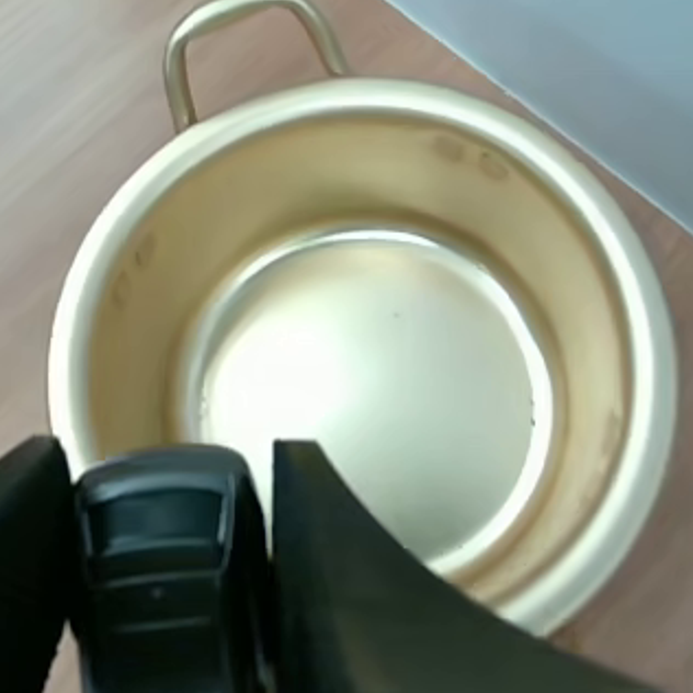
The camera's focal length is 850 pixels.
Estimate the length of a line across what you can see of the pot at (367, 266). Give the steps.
Physical size ≈ 16.2 cm
Edges: (108, 206), (673, 403)
Size in the image = √((673 − 108)² + (403 − 206)²) = 598 px
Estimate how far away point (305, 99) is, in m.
0.256
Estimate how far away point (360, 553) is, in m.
0.081
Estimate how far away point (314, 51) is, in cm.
34.1
